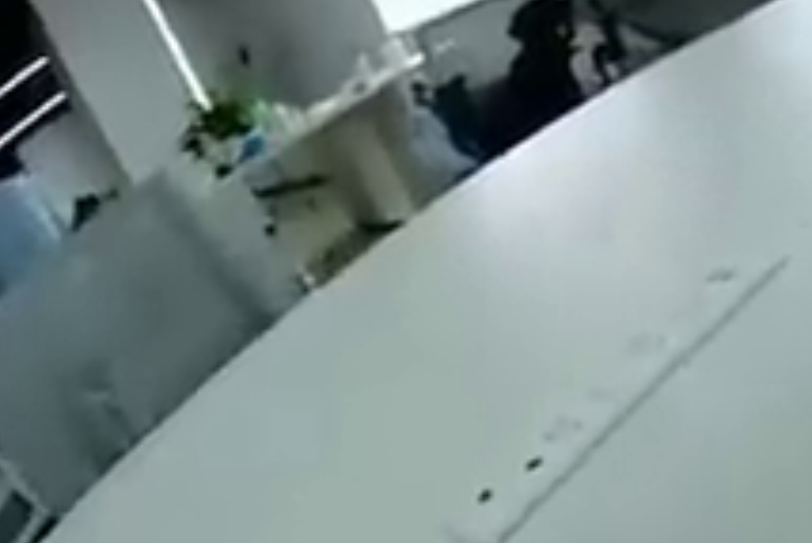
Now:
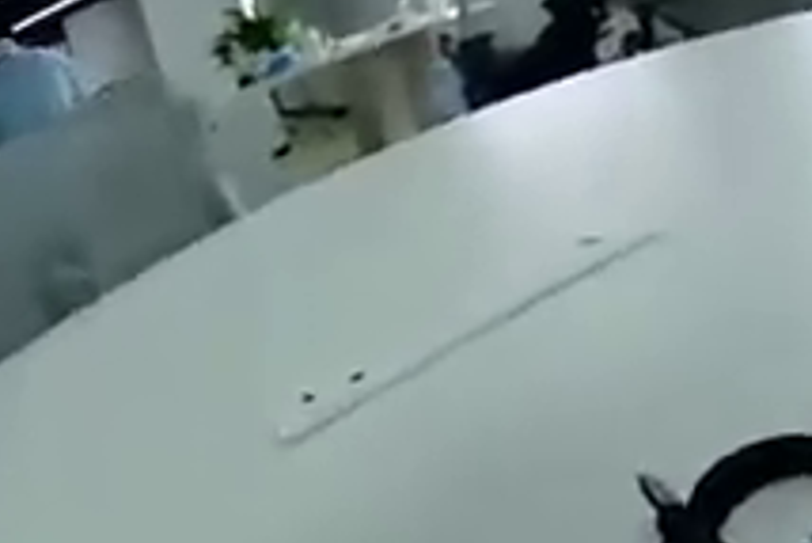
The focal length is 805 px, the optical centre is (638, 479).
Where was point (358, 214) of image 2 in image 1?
[431, 285]
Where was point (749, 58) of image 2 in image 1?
[758, 51]
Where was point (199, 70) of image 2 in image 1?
[166, 168]
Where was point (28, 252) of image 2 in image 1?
[65, 387]
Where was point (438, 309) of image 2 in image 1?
[585, 373]
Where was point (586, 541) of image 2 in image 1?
out of view
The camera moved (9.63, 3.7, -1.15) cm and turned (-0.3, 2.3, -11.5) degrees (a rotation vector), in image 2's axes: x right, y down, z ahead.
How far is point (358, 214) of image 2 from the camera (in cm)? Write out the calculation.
In image 1: (431, 285)
Lens distortion: too large to triangulate
Estimated depth ~ 75.0 cm
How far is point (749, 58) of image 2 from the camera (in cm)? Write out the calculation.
In image 1: (758, 51)
Lens distortion: too large to triangulate
Estimated depth ~ 101.5 cm
